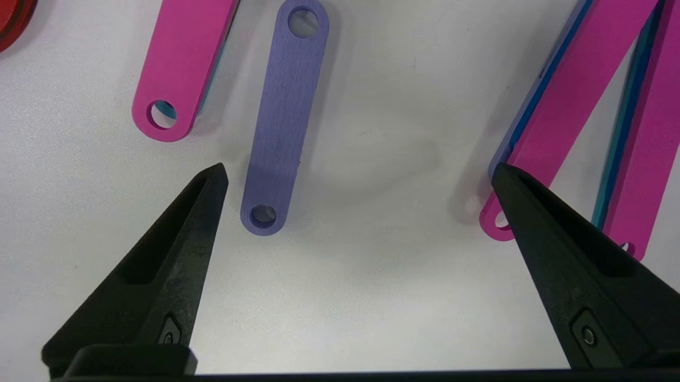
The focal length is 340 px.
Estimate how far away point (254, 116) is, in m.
0.129
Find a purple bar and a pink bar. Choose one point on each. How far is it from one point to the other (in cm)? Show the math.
Purple bar: at (285, 117), depth ≈ 12.3 cm
Pink bar: at (184, 64), depth ≈ 11.2 cm
Gap across the image ≈ 3.5 cm
Depth gap = 12.3 − 11.2 = 1.1 cm
Straight-line distance = √(gap across the image² + depth gap²) = √(3.5² + 1.1²) = 3.7 cm
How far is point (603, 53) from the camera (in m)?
0.124
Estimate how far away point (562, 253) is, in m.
0.083
